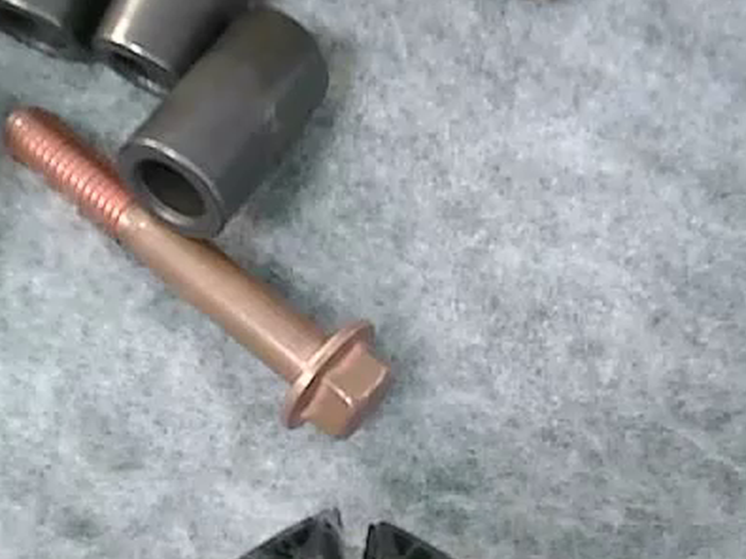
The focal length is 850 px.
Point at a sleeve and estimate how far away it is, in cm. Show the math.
Location: (221, 119)
Edges: (153, 211), (306, 31)
Span in the image = √((306 - 153)² + (211 - 31)²) = 236 px
Actual span ≈ 3.6 cm
Depth = focal length × actual span / span in the image = 850 × 3.6 / 236 = 13.0 cm
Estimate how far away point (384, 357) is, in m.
0.140
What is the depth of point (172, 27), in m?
0.130
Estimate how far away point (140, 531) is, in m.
0.135
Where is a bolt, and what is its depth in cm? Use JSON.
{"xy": [208, 291], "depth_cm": 13.2}
